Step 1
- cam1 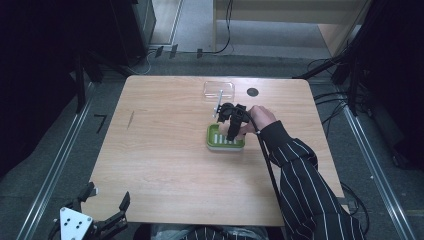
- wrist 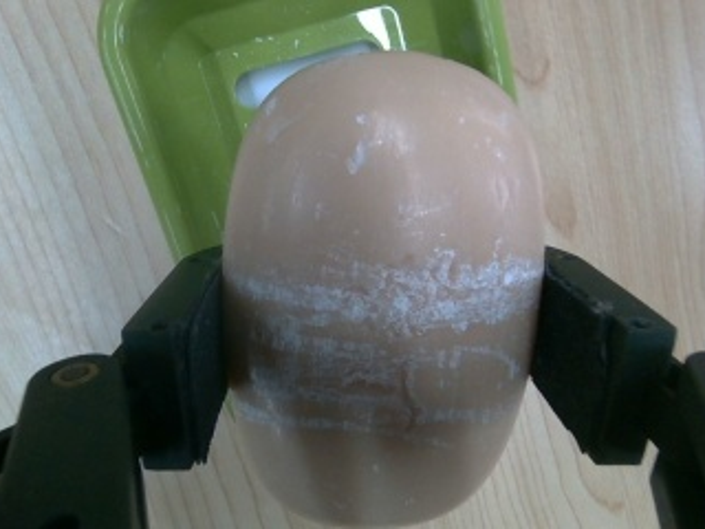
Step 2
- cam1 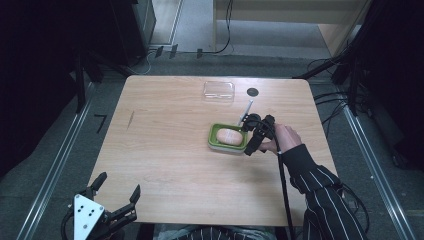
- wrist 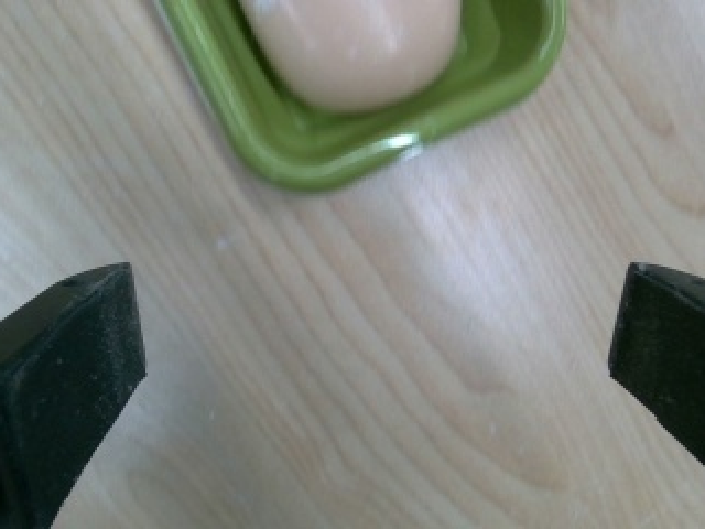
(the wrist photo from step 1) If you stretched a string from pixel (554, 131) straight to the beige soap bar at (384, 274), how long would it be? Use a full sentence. In the real scene, pixel (554, 131) and the beige soap bar at (384, 274) are separated by 12.0 centimeters, point to point.
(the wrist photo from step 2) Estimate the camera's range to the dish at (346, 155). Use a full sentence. From the lens, the dish at (346, 155) is about 11.7 centimeters away.
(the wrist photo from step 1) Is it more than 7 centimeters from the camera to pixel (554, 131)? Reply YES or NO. YES
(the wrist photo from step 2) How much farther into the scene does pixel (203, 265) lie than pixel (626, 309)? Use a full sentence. How much farther pixel (203, 265) is than pixel (626, 309) from the camera: 6.9 centimeters.
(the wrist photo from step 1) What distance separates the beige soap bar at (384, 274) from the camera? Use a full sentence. The beige soap bar at (384, 274) lies at roughly 6.2 centimeters from the camera.
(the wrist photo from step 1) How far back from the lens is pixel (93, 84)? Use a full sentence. From where the picture was taken, pixel (93, 84) is about 13.8 centimeters away.
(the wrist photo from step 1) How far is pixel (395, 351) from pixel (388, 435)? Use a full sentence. The distance from pixel (395, 351) to pixel (388, 435) is 1.4 centimeters.
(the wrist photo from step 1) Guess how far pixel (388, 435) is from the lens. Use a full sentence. Pixel (388, 435) appears at a camera distance of 7.0 centimeters.
